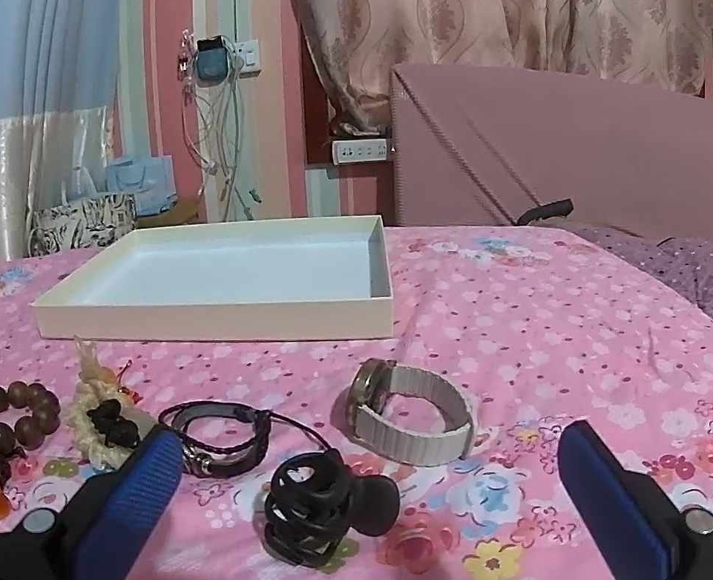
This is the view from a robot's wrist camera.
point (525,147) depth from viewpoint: 109.3 centimetres
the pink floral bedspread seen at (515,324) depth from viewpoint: 34.8 centimetres
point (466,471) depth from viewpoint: 21.3 centimetres
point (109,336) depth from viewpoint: 35.0 centimetres
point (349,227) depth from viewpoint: 55.4 centimetres
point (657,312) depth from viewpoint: 35.3 centimetres
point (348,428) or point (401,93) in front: point (348,428)
